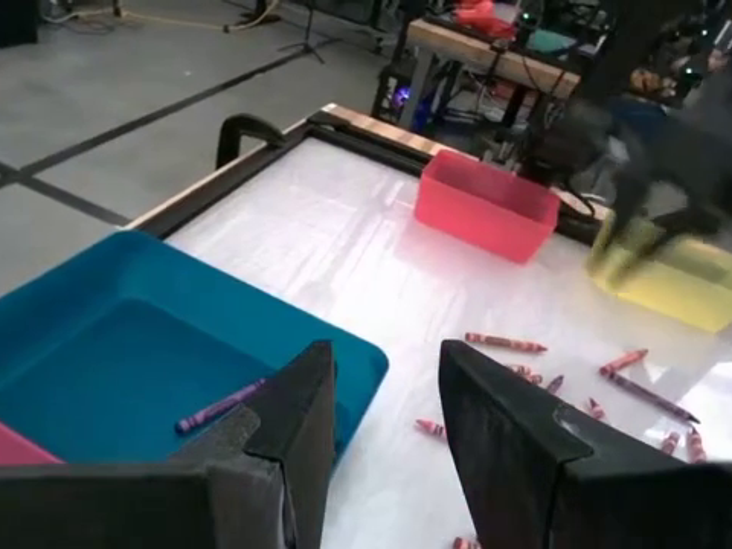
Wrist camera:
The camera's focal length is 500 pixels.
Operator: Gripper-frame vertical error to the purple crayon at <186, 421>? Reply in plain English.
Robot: The vertical component of the purple crayon at <186, 421>'s offset from the gripper axis, in the wrist image, is 16.6 cm down.
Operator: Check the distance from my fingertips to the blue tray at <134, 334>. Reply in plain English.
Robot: Distance from the fingertips to the blue tray: 36.2 cm.
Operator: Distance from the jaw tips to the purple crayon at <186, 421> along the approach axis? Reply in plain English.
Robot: The fingertips would draw even with the purple crayon at <186, 421> after a forward move of 21.0 cm.
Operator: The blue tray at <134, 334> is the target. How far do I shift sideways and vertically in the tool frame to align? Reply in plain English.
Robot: To line the gripper up with the blue tray at <134, 334> in its own frame, it should move 18.6 cm left and 13.0 cm down.
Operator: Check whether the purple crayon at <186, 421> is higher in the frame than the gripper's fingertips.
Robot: No.
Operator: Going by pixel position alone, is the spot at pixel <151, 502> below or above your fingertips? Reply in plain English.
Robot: The spot at pixel <151, 502> appears below the fingertips in the 2D image.
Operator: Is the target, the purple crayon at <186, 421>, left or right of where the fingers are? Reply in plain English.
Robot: The lateral correction needed for the purple crayon at <186, 421> is to the left.
